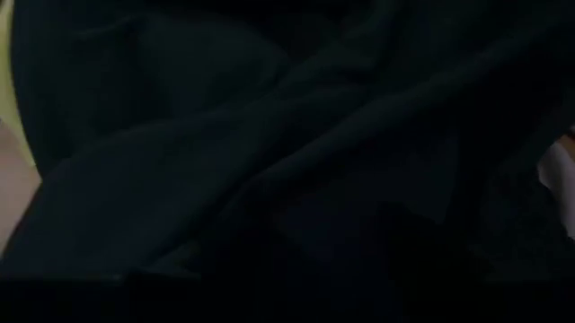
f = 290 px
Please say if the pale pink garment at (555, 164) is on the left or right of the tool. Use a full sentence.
To grasp the pale pink garment at (555, 164), the jaws have to slide right.
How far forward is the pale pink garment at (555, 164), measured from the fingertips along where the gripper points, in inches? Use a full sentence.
The forward offset of the pale pink garment at (555, 164) from the gripper's fingertips along the tool axis is 1.5 in.
